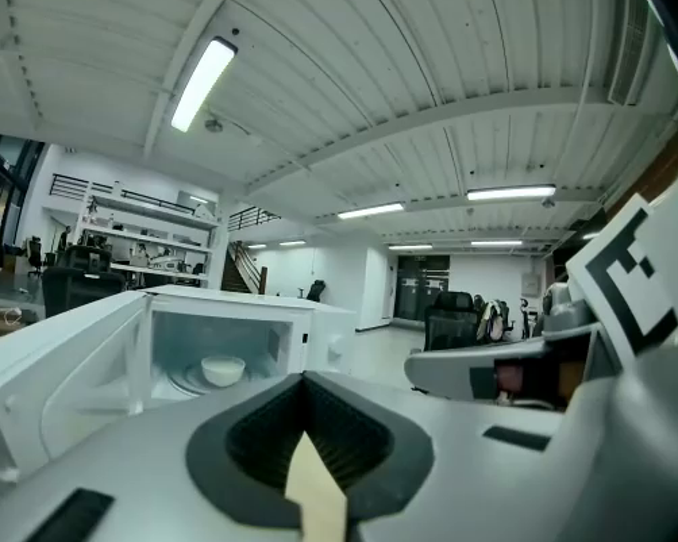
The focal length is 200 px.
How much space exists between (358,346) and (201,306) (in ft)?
13.320

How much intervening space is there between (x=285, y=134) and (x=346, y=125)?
77.8cm

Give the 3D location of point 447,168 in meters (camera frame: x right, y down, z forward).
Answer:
(1.653, -1.501, 2.774)

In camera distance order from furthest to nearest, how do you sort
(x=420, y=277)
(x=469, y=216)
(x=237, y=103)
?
(x=420, y=277), (x=469, y=216), (x=237, y=103)

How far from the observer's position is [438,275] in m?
5.407

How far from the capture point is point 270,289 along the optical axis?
5790mm

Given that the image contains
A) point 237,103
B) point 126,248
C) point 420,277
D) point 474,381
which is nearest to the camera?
point 474,381

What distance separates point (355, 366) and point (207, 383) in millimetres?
2876

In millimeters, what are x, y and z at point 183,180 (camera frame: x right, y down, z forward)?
(-2544, -1558, 2632)

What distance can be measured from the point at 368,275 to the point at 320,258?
1.453 meters

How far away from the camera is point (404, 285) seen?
5.842 m

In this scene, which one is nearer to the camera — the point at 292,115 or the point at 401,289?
the point at 292,115

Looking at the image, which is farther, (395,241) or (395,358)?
(395,241)

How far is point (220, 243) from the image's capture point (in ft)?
10.133

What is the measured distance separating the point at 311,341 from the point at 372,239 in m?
5.182

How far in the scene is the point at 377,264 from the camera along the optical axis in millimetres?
5564

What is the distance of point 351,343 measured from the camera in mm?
467

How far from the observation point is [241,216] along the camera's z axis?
5.499 meters

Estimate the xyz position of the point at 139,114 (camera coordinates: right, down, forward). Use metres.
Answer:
(-2.317, -1.983, 1.383)

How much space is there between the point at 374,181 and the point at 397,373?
307.6 cm

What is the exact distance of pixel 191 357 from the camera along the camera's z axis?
18.40 inches

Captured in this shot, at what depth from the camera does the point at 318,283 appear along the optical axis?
572.9 cm
